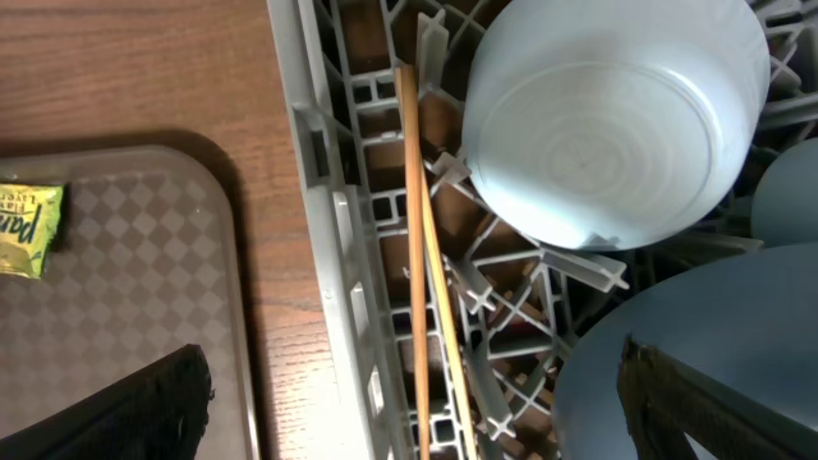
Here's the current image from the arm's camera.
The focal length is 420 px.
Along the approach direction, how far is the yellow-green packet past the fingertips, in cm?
Around 15.9 centimetres.
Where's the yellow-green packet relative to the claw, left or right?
Left.
